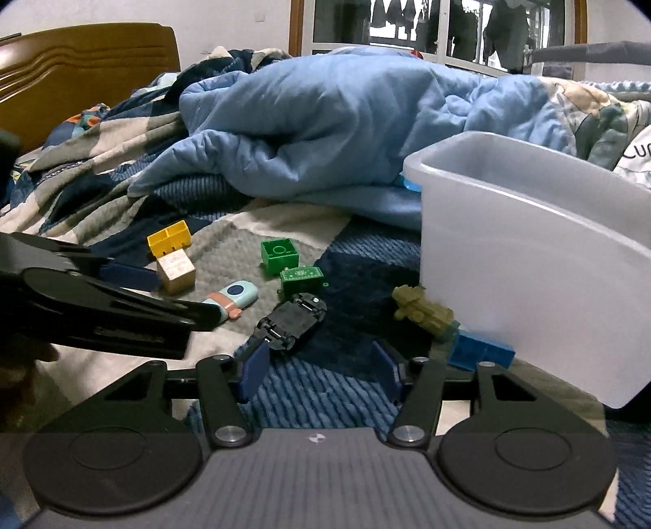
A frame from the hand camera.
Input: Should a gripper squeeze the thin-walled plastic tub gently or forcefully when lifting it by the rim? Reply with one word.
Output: Gently
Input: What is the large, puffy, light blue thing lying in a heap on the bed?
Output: It is a duvet.
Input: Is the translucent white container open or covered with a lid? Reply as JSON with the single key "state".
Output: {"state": "open"}
Input: Does the point at <111, 174> appear closer to the camera than the point at <315, 69> in this picture? Return a boolean.
Output: false
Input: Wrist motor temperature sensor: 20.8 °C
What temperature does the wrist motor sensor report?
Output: The wrist motor sensor reports 20.8 °C.
Input: Which is further off, the bunched light blue duvet at <325, 121> or the point at <529, 416>?
Output: the bunched light blue duvet at <325, 121>
Input: In three-dimensional space, how far apart are the black car at <291, 321> and the point at <315, 69>, in cm? Roughly is fine. Spell it out.
Output: twenty-nine centimetres
Input: In this image, which is closer: the bin at <529, 260> or the black car at <291, 321>?
Output: the bin
